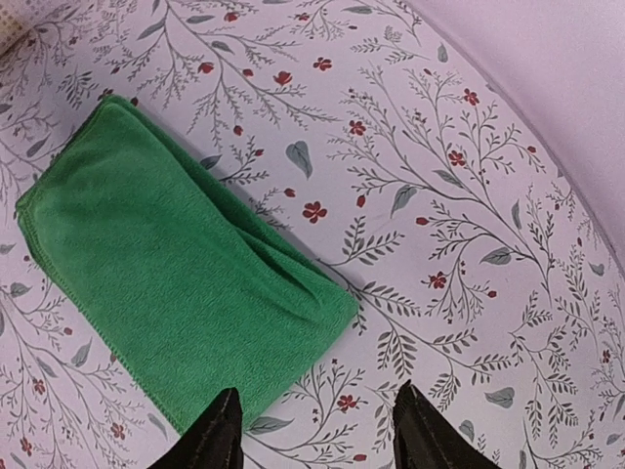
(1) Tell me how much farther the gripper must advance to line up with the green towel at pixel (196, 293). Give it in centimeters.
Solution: 11
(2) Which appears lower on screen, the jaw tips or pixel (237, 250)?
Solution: the jaw tips
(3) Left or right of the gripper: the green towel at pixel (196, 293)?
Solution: left
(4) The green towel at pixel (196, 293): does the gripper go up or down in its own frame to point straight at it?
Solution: down
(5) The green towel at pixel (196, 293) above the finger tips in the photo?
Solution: yes
